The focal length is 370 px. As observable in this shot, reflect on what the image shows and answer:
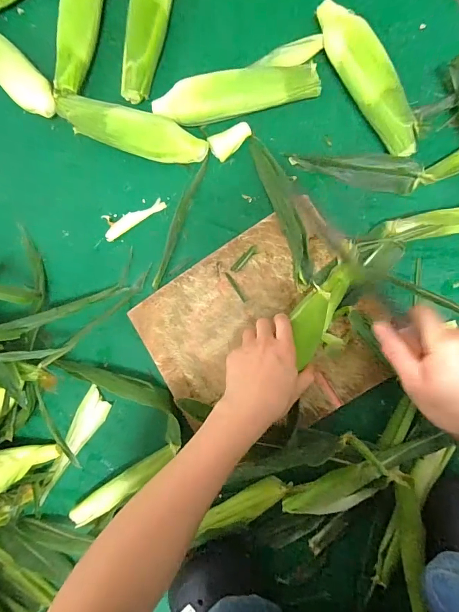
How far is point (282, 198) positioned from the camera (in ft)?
1.635

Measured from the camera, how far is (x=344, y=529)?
0.460 meters

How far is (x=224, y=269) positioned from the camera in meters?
0.505

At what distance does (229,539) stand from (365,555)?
0.168 metres

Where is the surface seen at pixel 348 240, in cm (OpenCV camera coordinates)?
(14.8, -8.3, 46.4)

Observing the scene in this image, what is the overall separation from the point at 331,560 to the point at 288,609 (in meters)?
0.079

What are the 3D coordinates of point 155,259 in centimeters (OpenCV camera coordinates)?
(-10.7, -6.7, 53.4)

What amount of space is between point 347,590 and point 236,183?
21.40 inches

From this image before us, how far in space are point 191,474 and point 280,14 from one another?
640 mm

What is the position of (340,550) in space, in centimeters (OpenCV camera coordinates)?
(13.8, 30.4, 45.9)

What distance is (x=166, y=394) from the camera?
19.00 inches

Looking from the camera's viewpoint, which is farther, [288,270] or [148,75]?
[148,75]

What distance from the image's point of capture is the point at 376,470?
0.425m

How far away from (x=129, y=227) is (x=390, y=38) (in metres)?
0.452

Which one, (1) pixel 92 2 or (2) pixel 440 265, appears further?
(1) pixel 92 2

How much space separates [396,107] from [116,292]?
0.430 m

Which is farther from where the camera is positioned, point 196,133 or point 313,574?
point 196,133

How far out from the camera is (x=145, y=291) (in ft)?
1.747

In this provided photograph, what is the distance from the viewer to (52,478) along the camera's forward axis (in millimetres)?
515

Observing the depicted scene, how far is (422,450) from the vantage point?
0.442 meters

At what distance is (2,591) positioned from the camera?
0.518m
